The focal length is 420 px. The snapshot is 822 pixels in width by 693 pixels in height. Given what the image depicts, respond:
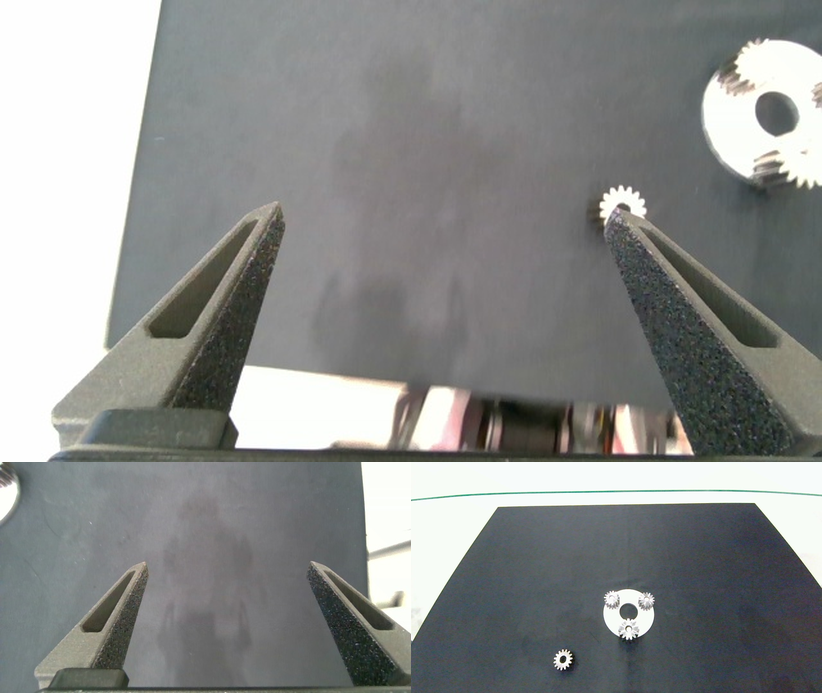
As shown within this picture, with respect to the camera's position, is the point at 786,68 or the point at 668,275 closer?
the point at 668,275

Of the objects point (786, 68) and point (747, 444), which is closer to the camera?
point (747, 444)

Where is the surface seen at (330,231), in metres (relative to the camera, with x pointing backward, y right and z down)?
(-0.373, -0.071, 0.000)

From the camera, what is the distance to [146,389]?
67 millimetres

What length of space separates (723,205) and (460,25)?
30.4cm

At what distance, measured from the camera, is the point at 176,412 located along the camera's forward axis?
0.207ft

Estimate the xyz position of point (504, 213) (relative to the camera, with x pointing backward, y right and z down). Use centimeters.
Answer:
(-38.3, 8.6, -1.5)

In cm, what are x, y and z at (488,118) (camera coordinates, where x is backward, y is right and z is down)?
(-38.8, 7.3, -10.4)

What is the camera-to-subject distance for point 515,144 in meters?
0.388

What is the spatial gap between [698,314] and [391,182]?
31.1 centimetres

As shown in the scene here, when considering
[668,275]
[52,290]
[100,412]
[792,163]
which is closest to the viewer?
[100,412]

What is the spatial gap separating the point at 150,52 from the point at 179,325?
0.390 m

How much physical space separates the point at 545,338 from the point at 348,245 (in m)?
0.198

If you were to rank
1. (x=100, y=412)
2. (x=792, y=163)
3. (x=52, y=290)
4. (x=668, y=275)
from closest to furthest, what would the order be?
(x=100, y=412) < (x=668, y=275) < (x=52, y=290) < (x=792, y=163)

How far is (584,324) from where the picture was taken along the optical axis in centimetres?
38.1

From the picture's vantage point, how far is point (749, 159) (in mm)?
394

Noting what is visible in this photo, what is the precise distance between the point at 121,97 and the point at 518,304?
1.325 ft

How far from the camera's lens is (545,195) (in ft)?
1.268

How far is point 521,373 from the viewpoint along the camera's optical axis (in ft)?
1.232

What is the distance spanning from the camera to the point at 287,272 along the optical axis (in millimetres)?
369

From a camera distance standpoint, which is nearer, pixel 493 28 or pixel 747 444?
pixel 747 444

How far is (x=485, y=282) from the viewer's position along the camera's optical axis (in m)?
0.379

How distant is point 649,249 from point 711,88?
0.398 m
